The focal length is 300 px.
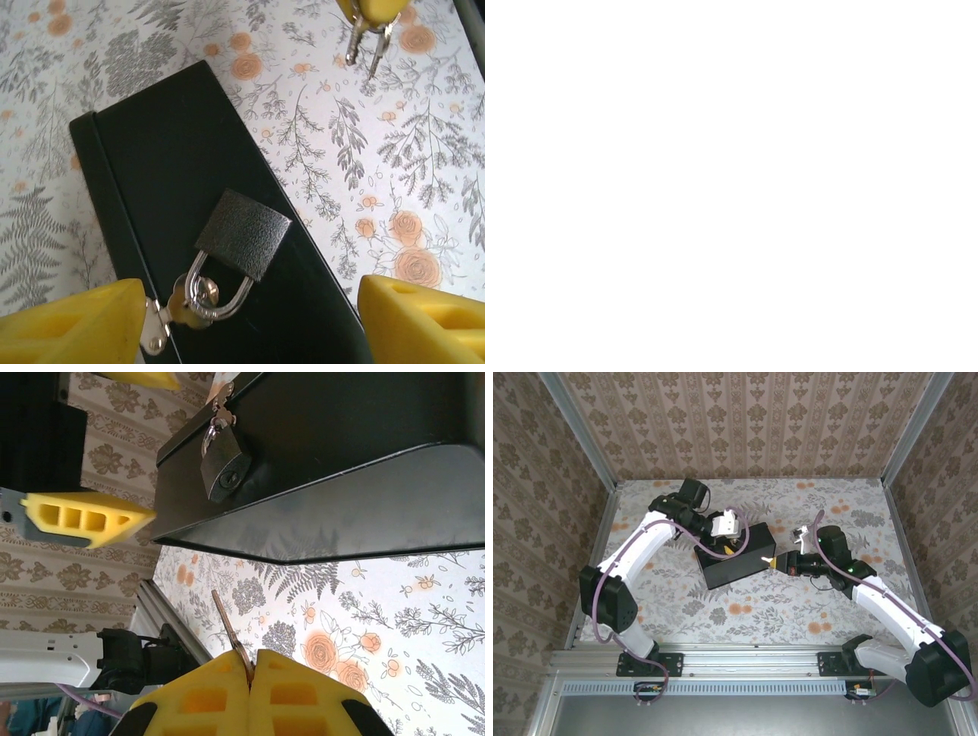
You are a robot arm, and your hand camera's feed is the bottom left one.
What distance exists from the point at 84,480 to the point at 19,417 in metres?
0.55

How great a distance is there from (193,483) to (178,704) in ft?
0.51

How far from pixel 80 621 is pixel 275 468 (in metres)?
0.75

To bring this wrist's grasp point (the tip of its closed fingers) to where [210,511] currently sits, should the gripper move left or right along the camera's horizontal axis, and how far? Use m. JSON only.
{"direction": "left", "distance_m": 0.021}

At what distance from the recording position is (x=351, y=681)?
0.888 feet

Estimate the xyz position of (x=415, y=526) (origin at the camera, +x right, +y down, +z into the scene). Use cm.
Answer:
(10.0, -1.6, 17.1)

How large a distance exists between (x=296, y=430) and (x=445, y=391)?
0.06 meters

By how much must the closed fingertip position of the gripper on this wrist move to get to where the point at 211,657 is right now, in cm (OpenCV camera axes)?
(-5.3, 12.6, 36.9)

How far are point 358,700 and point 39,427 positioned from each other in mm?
210

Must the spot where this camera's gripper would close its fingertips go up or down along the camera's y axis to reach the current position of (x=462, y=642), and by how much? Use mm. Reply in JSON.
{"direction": "down", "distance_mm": 28}

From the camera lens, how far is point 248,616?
40.5 cm

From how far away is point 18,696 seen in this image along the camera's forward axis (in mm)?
658

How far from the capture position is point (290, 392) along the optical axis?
134 mm

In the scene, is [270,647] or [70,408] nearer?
[70,408]

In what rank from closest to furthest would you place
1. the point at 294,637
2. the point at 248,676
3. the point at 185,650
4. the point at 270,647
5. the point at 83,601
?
the point at 248,676 → the point at 294,637 → the point at 270,647 → the point at 185,650 → the point at 83,601

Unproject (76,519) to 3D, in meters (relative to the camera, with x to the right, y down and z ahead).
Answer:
(-0.095, -0.019, 0.166)

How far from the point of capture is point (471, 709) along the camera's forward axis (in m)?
0.20

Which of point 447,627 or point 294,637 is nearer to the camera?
point 447,627

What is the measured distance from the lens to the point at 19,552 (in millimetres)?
620

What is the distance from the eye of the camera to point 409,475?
0.11 meters

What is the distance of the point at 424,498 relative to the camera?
0.13 meters

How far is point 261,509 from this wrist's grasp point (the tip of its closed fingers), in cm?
8.4

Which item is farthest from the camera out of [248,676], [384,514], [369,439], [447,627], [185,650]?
[185,650]

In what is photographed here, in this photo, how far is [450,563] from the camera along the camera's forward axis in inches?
8.87

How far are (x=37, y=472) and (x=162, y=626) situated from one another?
46.9 cm

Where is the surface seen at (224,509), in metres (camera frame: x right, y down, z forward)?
(-0.011, -0.024, 0.163)

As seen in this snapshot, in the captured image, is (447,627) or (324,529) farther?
(447,627)
